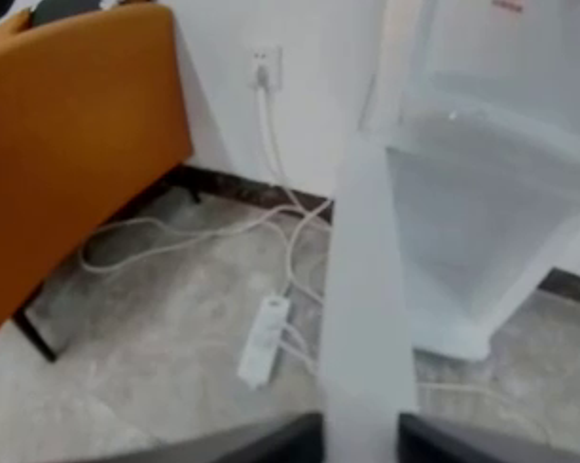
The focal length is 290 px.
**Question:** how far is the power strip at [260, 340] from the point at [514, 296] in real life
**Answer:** roughly 45.8 cm

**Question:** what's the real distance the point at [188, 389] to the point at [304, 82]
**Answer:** roughly 63.7 cm

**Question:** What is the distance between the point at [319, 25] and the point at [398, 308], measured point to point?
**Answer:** roughly 55.8 cm

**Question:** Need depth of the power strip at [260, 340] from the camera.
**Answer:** roughly 50.5 cm

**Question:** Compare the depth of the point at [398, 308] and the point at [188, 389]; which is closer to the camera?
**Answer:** the point at [398, 308]

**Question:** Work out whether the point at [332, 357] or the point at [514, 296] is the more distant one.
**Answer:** the point at [514, 296]

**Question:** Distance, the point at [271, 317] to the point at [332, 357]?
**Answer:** roughly 44.3 cm

